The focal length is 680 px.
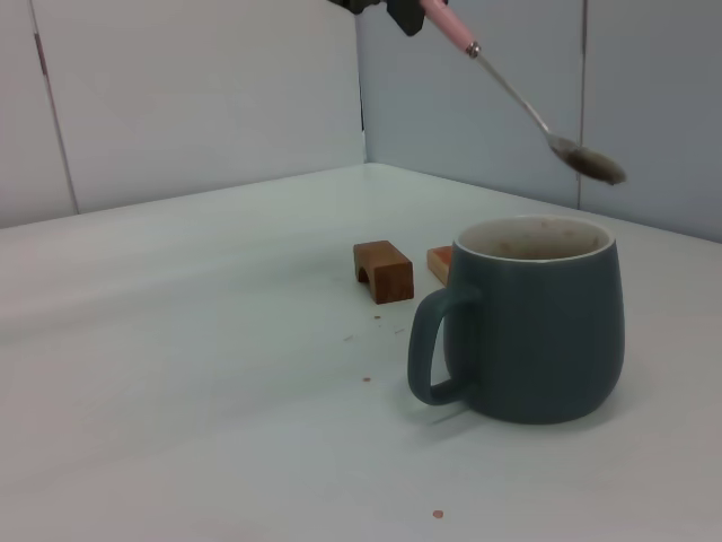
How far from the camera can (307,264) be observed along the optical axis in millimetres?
604

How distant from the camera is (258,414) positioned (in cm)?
37.3

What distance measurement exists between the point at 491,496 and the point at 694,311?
0.246 m

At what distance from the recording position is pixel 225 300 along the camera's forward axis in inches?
21.01

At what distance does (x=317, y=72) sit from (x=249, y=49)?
10.0cm

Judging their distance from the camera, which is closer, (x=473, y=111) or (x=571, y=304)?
(x=571, y=304)

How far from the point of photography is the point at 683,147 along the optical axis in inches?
23.68

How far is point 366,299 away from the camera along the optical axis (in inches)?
20.41

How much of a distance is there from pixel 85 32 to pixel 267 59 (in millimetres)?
223

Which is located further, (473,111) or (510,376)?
(473,111)

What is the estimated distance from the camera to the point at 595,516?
0.284 metres

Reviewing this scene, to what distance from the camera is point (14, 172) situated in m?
0.802

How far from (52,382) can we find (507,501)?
0.287m

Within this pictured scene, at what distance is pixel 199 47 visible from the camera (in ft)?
2.818

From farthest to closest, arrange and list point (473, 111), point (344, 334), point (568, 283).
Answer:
point (473, 111) → point (344, 334) → point (568, 283)

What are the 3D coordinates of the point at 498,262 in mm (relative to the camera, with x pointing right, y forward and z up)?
(61, 322, 5)

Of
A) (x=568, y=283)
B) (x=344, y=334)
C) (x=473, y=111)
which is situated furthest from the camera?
(x=473, y=111)

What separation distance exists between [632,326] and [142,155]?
0.643 metres

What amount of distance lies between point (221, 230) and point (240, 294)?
194 millimetres

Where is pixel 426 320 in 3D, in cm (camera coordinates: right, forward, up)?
(2.8, 32.7, -2.3)

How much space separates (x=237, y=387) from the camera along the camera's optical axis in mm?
403

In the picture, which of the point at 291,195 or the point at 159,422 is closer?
the point at 159,422

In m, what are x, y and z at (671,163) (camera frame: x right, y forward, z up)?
(0.270, 0.615, 0.097)
